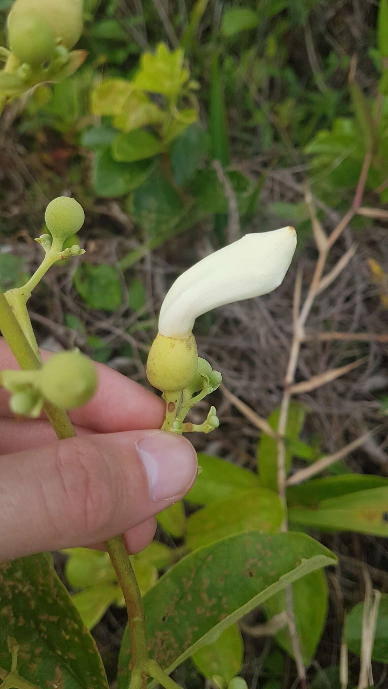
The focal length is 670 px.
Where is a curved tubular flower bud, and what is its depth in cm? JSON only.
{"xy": [228, 278], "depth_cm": 14.7}
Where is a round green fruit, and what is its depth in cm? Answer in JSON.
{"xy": [68, 379], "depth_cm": 11.1}
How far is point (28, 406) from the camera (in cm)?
11.8
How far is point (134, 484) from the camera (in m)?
0.150
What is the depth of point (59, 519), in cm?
13.9
